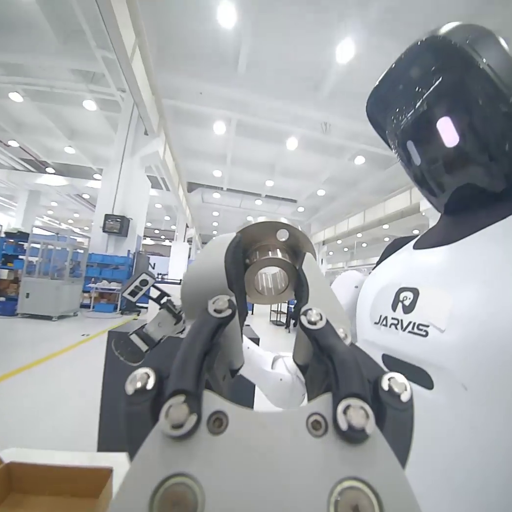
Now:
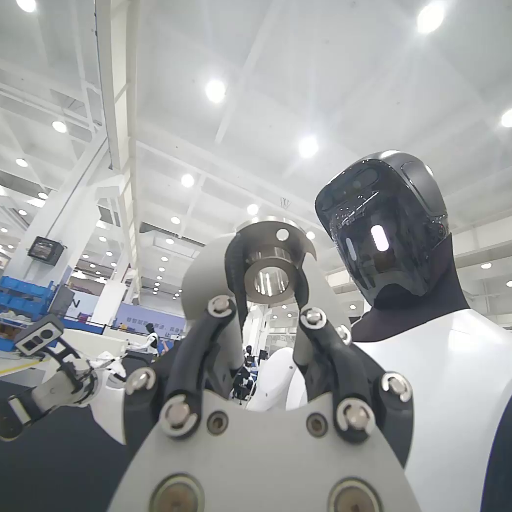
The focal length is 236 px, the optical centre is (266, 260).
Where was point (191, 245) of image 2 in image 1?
[237, 195]
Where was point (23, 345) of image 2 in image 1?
[128, 294]
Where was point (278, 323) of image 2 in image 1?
[335, 259]
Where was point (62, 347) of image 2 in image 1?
[158, 292]
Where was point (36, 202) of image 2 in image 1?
[93, 184]
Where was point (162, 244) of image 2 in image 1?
[210, 200]
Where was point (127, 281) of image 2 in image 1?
[189, 240]
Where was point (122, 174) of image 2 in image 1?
[158, 137]
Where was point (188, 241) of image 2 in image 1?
[234, 192]
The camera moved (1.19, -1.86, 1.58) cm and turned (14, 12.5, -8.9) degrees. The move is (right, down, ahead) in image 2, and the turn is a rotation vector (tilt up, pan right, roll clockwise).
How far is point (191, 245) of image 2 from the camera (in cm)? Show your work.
In image 1: (237, 195)
Lens distortion: small
Corrected for the turn = (237, 195) rotated by (-14, -12.5, 8.9) degrees = (191, 245)
Disparity in x = 191 − 191 = 0 px, too small to triangulate
Depth by eye ≈ 846.0 cm
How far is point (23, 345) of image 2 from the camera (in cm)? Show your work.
In image 1: (128, 294)
Lens distortion: too large to triangulate
Depth by eye ≈ 35.3 cm
